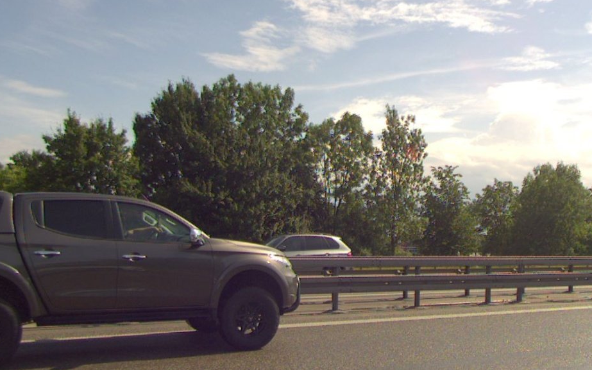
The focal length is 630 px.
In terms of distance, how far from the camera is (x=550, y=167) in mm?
51331

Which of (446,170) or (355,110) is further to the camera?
(446,170)

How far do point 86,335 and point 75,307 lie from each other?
1.77 meters

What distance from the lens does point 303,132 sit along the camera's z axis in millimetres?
42316

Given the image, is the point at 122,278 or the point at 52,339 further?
the point at 52,339

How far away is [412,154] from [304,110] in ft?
26.9

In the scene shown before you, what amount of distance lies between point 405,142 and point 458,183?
52.6 feet

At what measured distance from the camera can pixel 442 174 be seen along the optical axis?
58558 millimetres

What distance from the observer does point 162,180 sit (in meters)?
39.7

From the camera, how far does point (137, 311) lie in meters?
7.48

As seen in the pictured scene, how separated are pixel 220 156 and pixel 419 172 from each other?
1461cm

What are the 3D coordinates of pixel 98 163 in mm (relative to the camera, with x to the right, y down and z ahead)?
(-10518, -1092, 34738)

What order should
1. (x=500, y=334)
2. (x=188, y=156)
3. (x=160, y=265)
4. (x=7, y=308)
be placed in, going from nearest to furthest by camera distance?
(x=7, y=308) → (x=160, y=265) → (x=500, y=334) → (x=188, y=156)

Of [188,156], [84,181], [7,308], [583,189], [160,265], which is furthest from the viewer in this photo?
[583,189]

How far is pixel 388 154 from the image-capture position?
45872 millimetres

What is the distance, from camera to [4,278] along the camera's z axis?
22.1 ft

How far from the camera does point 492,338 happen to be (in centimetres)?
852

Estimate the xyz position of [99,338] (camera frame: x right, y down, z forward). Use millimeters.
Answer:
(-2597, 1956, 8437)

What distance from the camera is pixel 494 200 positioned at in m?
62.6

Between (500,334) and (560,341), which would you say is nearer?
(560,341)

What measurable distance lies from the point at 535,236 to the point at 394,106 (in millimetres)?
16963

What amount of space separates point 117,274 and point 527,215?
162 ft

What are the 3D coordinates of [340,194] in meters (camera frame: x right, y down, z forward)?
(3.10, 0.63, 42.77)
